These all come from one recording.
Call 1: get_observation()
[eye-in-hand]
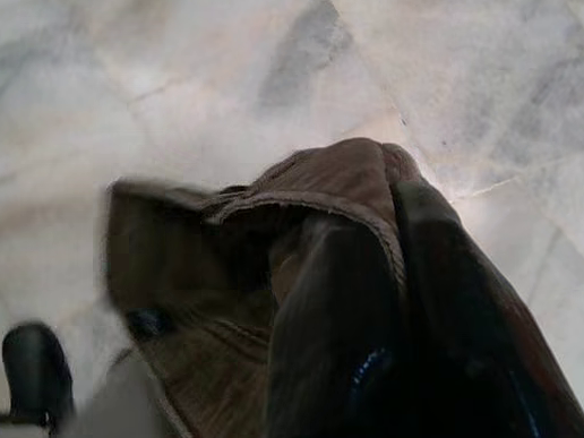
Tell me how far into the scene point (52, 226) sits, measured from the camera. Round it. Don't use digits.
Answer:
sixty-two centimetres
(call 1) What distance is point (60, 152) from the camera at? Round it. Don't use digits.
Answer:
sixty-two centimetres
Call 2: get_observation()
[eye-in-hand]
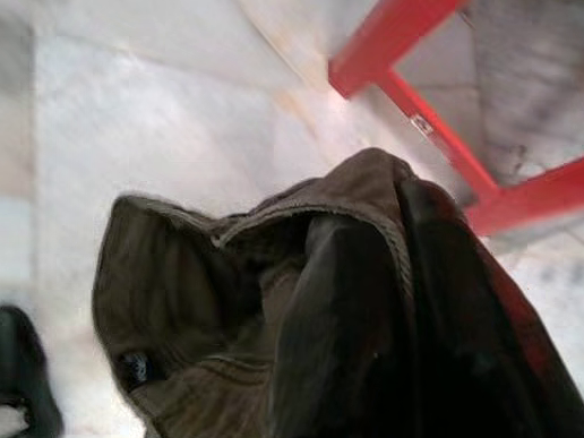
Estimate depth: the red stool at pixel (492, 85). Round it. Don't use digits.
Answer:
sixty-seven centimetres
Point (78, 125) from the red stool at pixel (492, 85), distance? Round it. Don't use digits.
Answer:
sixty centimetres
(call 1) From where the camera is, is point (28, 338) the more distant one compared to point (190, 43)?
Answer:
no
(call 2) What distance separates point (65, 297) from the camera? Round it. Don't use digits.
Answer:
sixty-two centimetres
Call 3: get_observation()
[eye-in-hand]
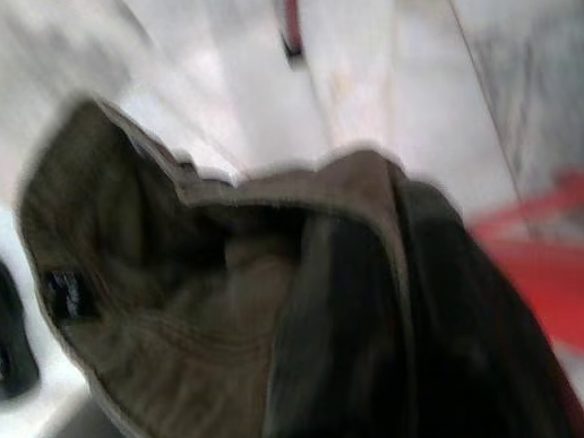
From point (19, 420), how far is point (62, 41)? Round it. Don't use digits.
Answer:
fifty centimetres
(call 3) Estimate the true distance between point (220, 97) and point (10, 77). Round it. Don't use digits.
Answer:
twenty-seven centimetres
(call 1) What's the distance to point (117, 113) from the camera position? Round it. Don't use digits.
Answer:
sixty-two centimetres
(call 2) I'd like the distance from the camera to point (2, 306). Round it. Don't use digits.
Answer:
sixty-one centimetres
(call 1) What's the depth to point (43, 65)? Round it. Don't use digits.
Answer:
sixty-two centimetres
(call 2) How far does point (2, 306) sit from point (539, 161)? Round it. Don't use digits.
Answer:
seventy-eight centimetres
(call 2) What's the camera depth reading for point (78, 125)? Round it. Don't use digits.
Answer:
sixty-two centimetres
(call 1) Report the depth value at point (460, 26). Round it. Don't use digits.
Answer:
sixty-seven centimetres
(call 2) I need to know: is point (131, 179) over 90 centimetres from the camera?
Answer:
no
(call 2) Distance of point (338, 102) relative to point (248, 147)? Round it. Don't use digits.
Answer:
fifteen centimetres
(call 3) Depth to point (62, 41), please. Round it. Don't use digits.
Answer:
sixty-one centimetres
